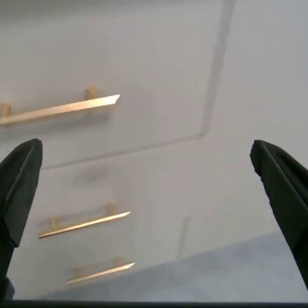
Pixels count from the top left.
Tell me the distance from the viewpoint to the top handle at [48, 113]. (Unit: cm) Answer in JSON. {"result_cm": 29.2}
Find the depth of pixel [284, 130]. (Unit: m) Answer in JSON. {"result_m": 0.466}
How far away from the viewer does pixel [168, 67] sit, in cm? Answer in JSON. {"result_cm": 31.0}
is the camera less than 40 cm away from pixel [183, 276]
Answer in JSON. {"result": false}
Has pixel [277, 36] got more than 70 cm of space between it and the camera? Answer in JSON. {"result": false}
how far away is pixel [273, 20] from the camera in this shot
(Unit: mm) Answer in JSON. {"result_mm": 306}
